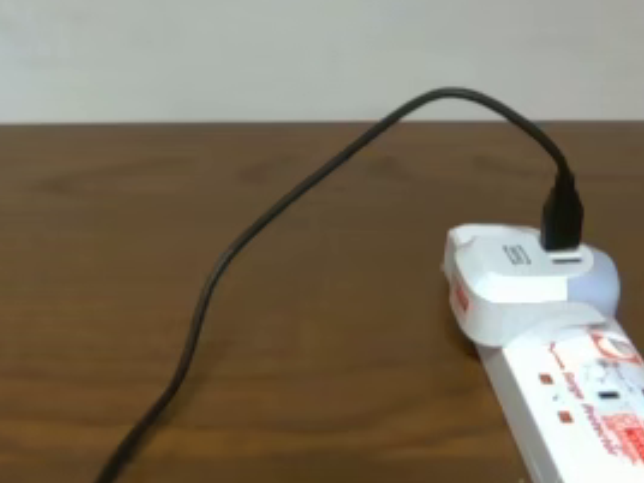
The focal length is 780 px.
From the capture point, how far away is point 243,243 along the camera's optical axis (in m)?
0.435

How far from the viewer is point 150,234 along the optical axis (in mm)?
461

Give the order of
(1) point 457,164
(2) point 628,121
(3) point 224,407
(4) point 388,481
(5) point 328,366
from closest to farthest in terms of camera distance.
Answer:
(4) point 388,481
(3) point 224,407
(5) point 328,366
(1) point 457,164
(2) point 628,121

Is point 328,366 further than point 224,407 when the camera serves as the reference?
Yes

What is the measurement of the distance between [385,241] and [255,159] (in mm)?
137

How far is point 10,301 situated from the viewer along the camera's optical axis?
40.1cm

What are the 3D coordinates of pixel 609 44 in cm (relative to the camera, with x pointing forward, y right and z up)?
(60.9, 21.7, 15.0)

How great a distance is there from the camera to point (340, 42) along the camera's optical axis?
1.929 ft

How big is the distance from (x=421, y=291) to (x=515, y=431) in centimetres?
10.3

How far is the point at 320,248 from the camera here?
45.2 centimetres

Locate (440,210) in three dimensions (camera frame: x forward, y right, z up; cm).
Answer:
(49.4, 7.3, 2.0)

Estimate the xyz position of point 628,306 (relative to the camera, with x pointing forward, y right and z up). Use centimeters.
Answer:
(42.5, 16.1, -3.4)

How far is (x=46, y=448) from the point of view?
31.5 cm

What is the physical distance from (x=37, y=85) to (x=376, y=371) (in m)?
0.373

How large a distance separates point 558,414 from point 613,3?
38.9 centimetres

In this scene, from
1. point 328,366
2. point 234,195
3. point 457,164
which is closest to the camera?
point 328,366

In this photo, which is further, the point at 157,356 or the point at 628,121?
the point at 628,121

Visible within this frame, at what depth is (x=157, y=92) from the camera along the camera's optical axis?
23.38 inches

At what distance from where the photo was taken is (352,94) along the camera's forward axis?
2.004 ft

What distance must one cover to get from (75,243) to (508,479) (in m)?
0.275

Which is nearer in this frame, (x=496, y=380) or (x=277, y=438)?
(x=277, y=438)

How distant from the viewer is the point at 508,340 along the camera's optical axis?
0.353 metres

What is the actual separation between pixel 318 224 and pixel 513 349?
16.1 centimetres
